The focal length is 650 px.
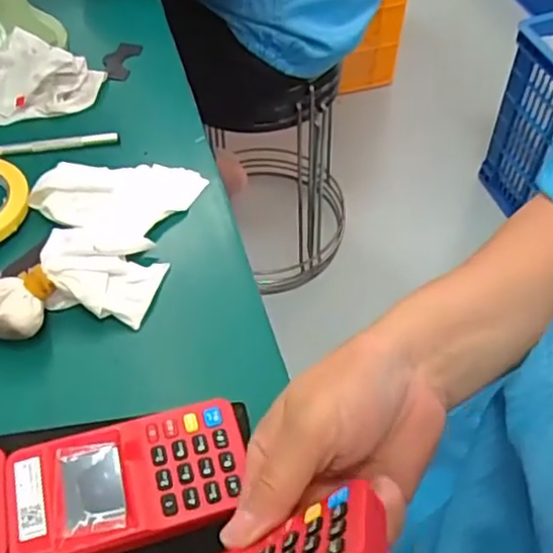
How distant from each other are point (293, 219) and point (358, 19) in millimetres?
737

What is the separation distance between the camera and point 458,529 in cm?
33.6

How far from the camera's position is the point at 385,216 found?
1.88 metres

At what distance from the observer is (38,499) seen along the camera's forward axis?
12.80 inches

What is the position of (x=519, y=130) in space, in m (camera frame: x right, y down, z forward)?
(0.510, -0.308, 1.365)

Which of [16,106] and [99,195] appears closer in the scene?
[99,195]

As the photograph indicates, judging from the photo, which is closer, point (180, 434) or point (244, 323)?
point (180, 434)

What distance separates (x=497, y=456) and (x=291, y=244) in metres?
1.24

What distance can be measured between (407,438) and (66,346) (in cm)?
22.8

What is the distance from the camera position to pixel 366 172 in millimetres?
1831

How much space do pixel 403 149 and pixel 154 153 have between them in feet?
4.69

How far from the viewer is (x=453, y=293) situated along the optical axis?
336 millimetres

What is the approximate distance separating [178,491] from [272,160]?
47.29 inches

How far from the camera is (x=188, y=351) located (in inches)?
16.88

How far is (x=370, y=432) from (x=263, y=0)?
0.67 meters

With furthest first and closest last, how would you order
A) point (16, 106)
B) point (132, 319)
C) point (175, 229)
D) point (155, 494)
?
point (16, 106) > point (175, 229) > point (132, 319) > point (155, 494)

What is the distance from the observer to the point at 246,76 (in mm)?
891

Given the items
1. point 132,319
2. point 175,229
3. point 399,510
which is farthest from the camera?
point 175,229

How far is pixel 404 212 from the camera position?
6.196ft

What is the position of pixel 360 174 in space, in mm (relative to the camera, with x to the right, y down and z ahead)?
(237, -292, 1836)

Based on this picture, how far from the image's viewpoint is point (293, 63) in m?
0.88

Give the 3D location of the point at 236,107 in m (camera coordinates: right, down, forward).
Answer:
(-0.061, -0.254, 0.955)

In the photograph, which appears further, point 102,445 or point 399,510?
point 102,445
